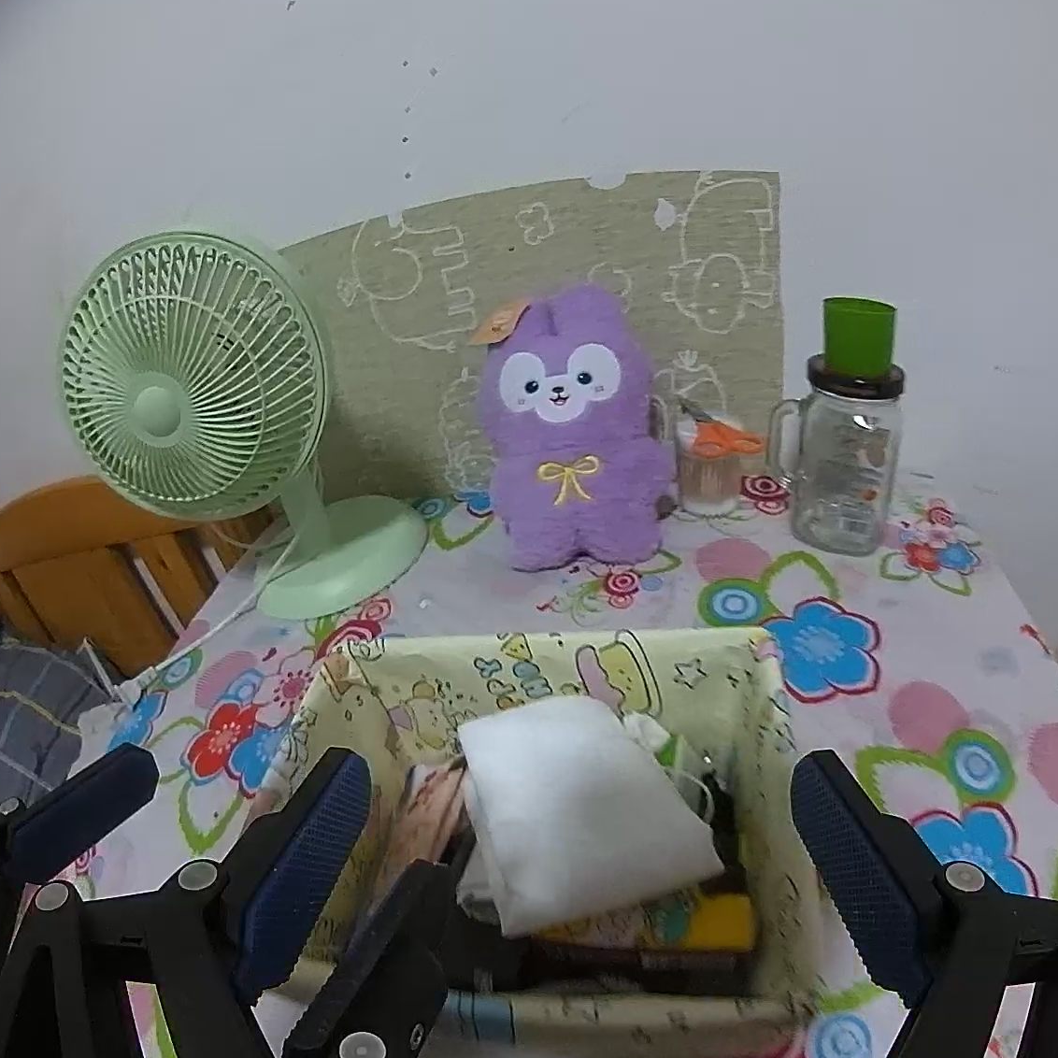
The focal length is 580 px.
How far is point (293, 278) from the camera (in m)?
0.278
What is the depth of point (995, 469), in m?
0.485
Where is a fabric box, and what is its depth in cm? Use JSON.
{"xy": [394, 699], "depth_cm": 26.6}
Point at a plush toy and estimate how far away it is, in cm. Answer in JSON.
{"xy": [581, 475], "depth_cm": 40.4}
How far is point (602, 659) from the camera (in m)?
0.238
